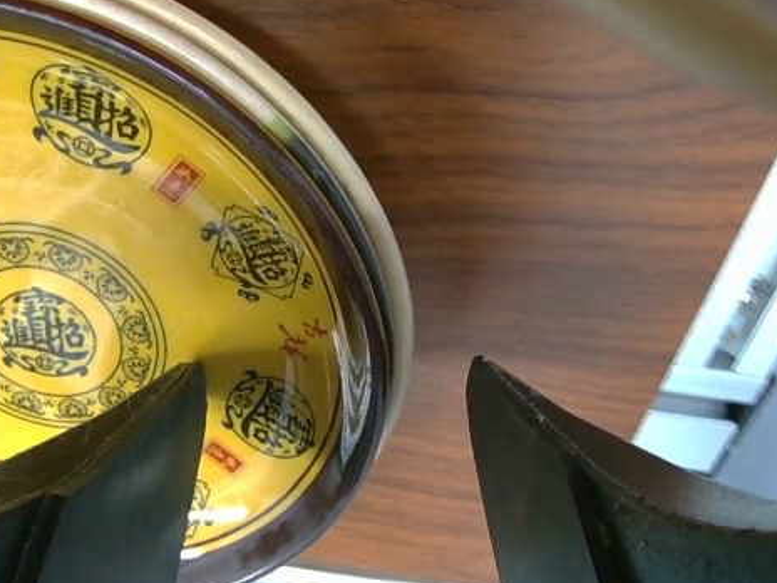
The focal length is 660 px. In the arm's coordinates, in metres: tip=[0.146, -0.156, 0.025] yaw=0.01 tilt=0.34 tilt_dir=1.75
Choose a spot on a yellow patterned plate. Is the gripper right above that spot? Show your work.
Yellow patterned plate: pixel (46, 213)
Going straight down, the gripper lands at: (333, 374)
Gap right in the image ≈ -0.056 m
Gap up in the image ≈ 0.040 m
Image right, in the arm's axes = (cos(yaw), sin(yaw)) = (cos(0.01), sin(0.01)) = (1.000, 0.010)
Image up, in the arm's axes = (-sin(yaw), cos(yaw)) = (-0.010, 1.000)
Move = gap right × image right + gap up × image up = -0.056 × (1.000, 0.010) + 0.040 × (-0.010, 1.000) = (-0.056, 0.039) m
Goal = tip + move = (0.146, -0.156) + (-0.056, 0.039) = (0.090, -0.117) m
Length of the move = √((-0.056)² + 0.039²) = 0.068 m
Lined up (within 0.02 m)? 0.068 ≥ 0.02, so no
